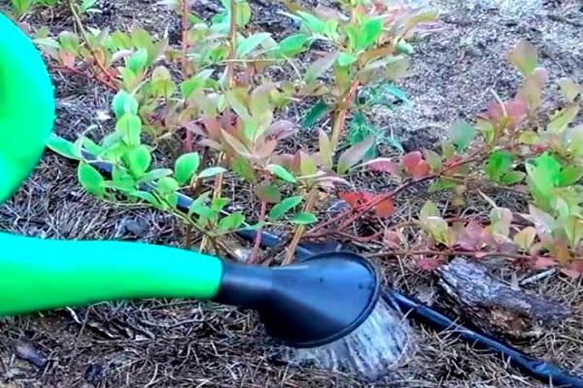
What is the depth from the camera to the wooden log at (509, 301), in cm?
133.9
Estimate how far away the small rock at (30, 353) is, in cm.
130.8
